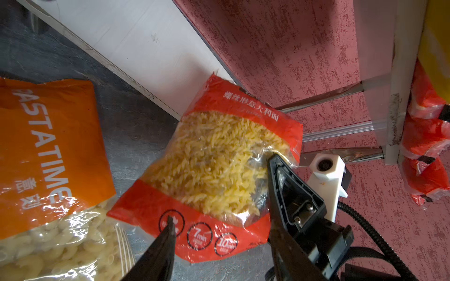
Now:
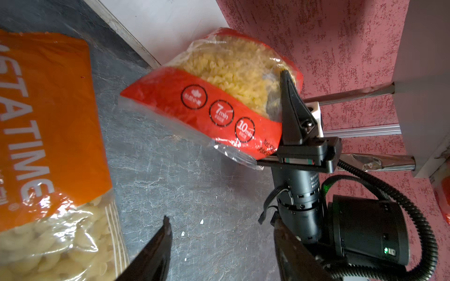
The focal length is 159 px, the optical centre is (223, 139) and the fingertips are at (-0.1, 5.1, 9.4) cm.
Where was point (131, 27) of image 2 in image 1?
[124, 68]
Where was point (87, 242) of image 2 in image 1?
[97, 237]
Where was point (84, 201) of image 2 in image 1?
[94, 204]
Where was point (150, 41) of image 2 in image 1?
[139, 77]
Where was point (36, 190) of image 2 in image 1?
[59, 195]
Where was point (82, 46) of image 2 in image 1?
[88, 86]
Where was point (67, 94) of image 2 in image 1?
[79, 124]
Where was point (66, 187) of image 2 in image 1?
[80, 193]
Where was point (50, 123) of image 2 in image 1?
[67, 146]
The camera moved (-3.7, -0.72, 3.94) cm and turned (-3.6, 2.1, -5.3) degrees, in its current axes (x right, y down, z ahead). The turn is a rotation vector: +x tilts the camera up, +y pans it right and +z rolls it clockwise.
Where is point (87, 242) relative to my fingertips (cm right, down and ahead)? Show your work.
Match in image 1: (97, 237)
Lens distortion: small
With the camera's turn undone = (97, 237) rotated by (3.6, -2.1, 5.3) degrees = (84, 214)
Parallax in y = 214 - 242 = -28 px
Pixels from centre = 214 - 139 = 75 px
Depth = (focal length * move down - pixels from centre * move ahead) / parallax = (159 * (-0.72) - 75 * 3.94) / (-28) = (-114.48 - 295.5) / (-28) = -409.98 / (-28) = 14.6 cm
Right of the camera: about -12.6 cm
Down from the camera: about 8.9 cm
Offset = (right, down, depth) - fingertips = (-12.6, 8.9, 14.6) - (-0.1, 5.1, 9.4) = (-12.5, 3.8, 5.2) cm
Would the fingertips close on that exact spot? no
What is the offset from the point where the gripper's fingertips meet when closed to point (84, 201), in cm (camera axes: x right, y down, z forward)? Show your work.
Match in image 1: (94, 204)
Lens distortion: small
With the camera's turn undone = (94, 204) rotated by (3.6, -2.1, 5.3) degrees = (82, 182)
Parallax in y = 182 - 201 = -19 px
Pixels from centre = 182 - 139 = 43 px
Depth = (focal length * move down - pixels from centre * move ahead) / parallax = (159 * (-0.72) - 43 * 3.94) / (-19) = (-114.48 - 169.42) / (-19) = -283.9 / (-19) = 14.9 cm
Right of the camera: about -13.1 cm
Down from the camera: about 5.5 cm
Offset = (right, down, depth) - fingertips = (-13.1, 5.5, 14.9) - (-0.1, 5.1, 9.4) = (-13.0, 0.4, 5.5) cm
Would the fingertips close on that exact spot? no
